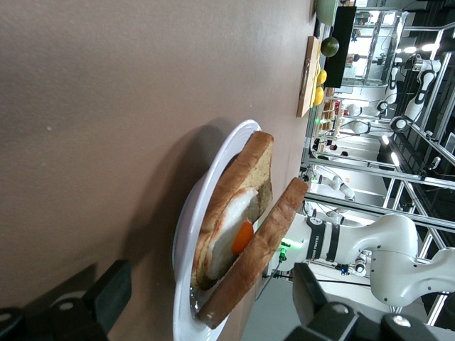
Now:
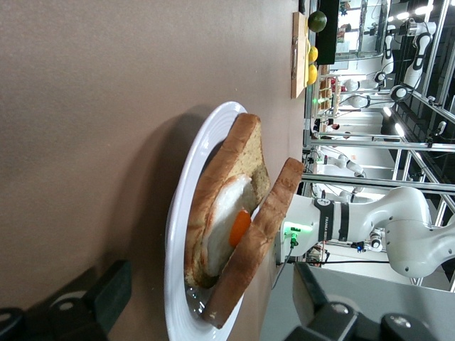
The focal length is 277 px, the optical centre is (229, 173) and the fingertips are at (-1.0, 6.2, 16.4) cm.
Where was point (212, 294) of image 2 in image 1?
[213, 295]
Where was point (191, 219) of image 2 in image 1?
[203, 223]
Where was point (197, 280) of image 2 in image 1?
[198, 281]
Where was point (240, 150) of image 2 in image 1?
[253, 165]
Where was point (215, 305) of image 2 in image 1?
[213, 306]
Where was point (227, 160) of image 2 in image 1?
[239, 173]
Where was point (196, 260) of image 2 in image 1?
[201, 262]
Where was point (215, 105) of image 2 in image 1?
[233, 120]
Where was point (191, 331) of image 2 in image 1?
[189, 328]
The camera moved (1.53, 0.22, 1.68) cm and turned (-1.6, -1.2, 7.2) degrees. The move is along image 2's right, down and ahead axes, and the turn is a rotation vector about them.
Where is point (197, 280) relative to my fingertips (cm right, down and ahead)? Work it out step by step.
Same point in image 1: (198, 281)
Lens distortion: small
Without the rotation = (198, 281) rotated by (1.6, 1.2, -7.2) degrees = (217, 275)
Shift in x = 217 − 197 = 20 px
Pixels from centre = 217 − 229 = -12 px
Depth = (focal length × move right − pixels from centre × move ahead) / shift = (277 × 1.53 − (-12) × 1.68) / 20 = (423.81 − (-20.16)) / 20 = 443.97 / 20 = 22.2 cm
Right of the camera = (x − centre x) × depth / focal length = (197 − 229) × 22.2 / 277 = -2.6 cm
Down from the camera = (y − centre y) × depth / focal length = (280 − 173) × 22.2 / 277 = 8.6 cm
Offset = (right, down, depth) − fingertips = (-2.6, 8.6, 22.2) − (-1.0, 6.2, 16.4) = (-1.6, 2.4, 5.8) cm
Between the fingers? no
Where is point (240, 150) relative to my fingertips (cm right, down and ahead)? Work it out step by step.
Same point in image 1: (253, 165)
Lens distortion: small
Without the rotation = (253, 165) rotated by (1.6, 1.2, -7.2) degrees = (257, 154)
Shift in x = 257 − 240 = 17 px
Pixels from centre = 257 − 229 = 28 px
Depth = (focal length × move right − pixels from centre × move ahead) / shift = (277 × 1.53 − 28 × 1.68) / 17 = (423.81 − 47.04) / 17 = 376.77 / 17 = 22.2 cm
Right of the camera = (x − centre x) × depth / focal length = (240 − 229) × 22.2 / 277 = 0.9 cm
Down from the camera = (y − centre y) × depth / focal length = (150 − 173) × 22.2 / 277 = -1.8 cm
Offset = (right, down, depth) − fingertips = (0.9, -1.8, 22.2) − (-1.0, 6.2, 16.4) = (1.9, -8.0, 5.8) cm
Between the fingers? no
